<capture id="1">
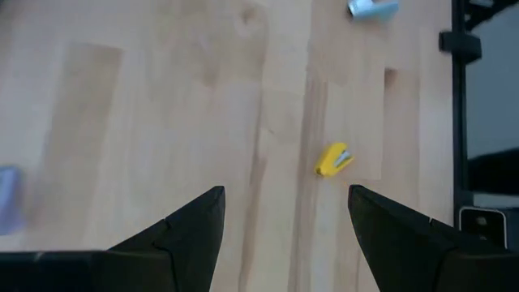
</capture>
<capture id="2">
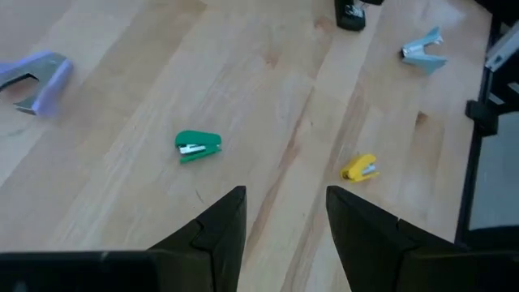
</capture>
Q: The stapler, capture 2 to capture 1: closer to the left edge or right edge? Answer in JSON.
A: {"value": "right edge"}
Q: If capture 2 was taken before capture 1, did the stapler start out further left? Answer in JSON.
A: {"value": "yes"}
